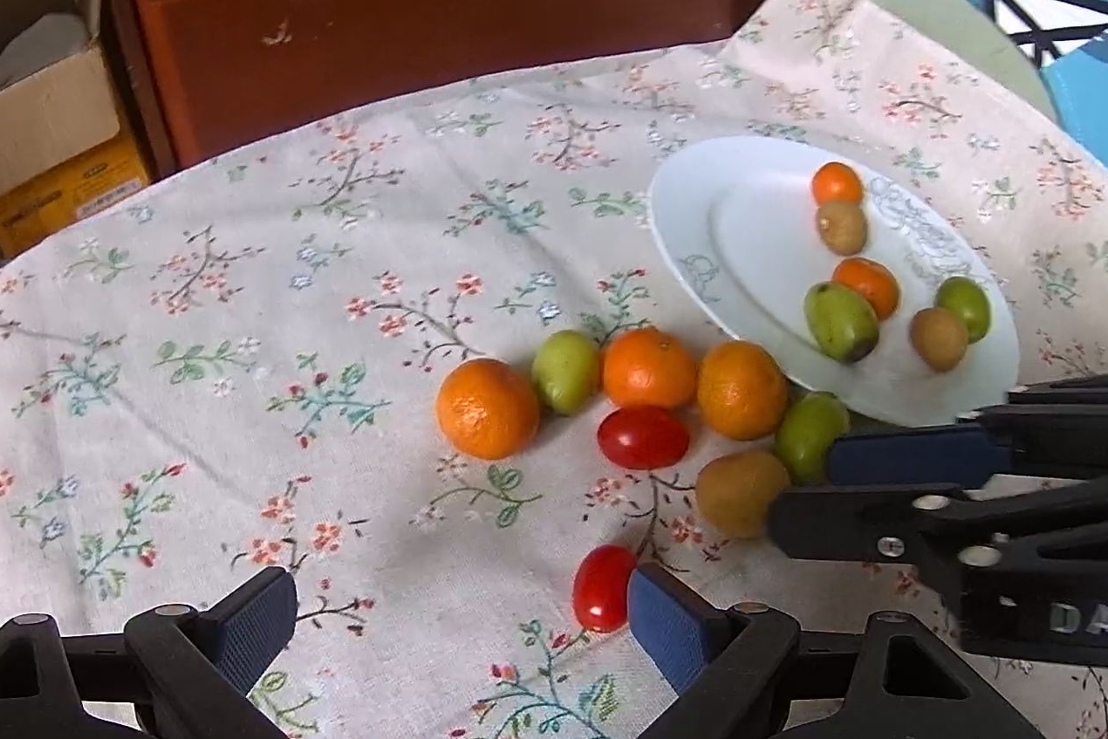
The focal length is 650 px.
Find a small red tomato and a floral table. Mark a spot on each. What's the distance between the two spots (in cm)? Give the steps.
Small red tomato: at (604, 587), depth ≈ 17.1 cm
Floral table: at (185, 376), depth ≈ 23.5 cm
Difference across the image ≈ 15.9 cm
Depth difference = 23.5 - 17.1 = 6.4 cm
Straight-line distance = √(difference across the image² + depth difference²) = √(15.9² + 6.4²) = 17.1 cm
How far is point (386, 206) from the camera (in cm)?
29.1
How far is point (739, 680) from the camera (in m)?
0.078
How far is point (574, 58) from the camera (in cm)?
36.6
